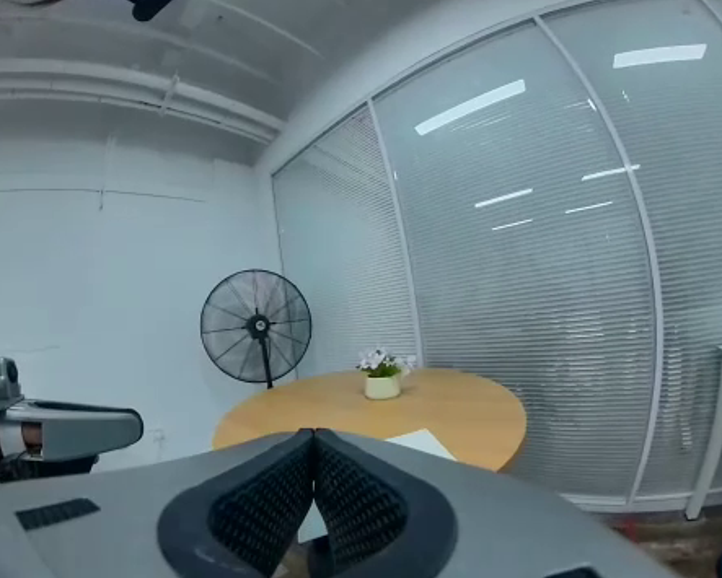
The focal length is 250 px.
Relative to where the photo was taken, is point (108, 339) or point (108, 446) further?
point (108, 339)

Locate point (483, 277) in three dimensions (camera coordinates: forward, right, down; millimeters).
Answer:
(1130, 572, -57)

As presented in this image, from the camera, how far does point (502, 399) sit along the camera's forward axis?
0.68m

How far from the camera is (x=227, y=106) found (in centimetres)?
151.5

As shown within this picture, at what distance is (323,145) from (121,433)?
197.9cm

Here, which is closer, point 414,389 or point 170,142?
point 414,389

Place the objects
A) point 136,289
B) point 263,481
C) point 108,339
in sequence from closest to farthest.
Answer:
point 263,481
point 108,339
point 136,289

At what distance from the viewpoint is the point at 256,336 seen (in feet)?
5.09

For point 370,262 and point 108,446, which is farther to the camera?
point 370,262

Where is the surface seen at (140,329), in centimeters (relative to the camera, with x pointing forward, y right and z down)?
(122.8, -145.3, 25.5)

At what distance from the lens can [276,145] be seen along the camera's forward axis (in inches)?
79.65

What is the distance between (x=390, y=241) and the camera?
1408mm

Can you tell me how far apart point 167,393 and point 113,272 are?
92.3 centimetres

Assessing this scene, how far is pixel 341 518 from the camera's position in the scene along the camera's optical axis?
0.07m

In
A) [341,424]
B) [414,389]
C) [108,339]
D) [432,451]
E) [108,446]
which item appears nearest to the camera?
[108,446]

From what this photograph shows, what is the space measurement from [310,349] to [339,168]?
132.3 cm

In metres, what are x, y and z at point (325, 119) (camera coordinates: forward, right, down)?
(1.672, -0.227, -1.289)

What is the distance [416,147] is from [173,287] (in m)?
1.83

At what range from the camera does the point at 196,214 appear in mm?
1672

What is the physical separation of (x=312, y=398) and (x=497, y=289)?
36.83 inches

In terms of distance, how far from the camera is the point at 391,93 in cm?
135.6

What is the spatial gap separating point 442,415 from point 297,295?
49.90 inches

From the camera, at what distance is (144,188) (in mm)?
1368
